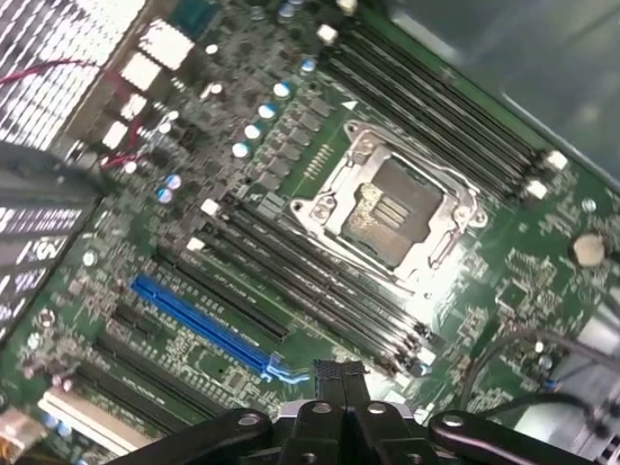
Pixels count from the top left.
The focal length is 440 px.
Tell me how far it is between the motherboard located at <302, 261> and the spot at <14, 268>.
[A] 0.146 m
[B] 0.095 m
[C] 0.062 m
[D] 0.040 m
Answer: A
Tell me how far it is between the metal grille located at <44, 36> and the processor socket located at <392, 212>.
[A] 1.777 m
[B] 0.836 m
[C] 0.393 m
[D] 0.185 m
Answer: D
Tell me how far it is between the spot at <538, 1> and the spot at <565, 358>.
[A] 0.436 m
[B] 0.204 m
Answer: B
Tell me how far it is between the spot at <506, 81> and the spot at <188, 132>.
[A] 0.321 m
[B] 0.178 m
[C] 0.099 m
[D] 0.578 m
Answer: B
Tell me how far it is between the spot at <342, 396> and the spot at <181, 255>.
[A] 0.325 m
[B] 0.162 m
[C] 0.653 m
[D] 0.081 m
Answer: B
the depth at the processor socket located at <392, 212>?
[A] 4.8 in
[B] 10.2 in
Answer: B
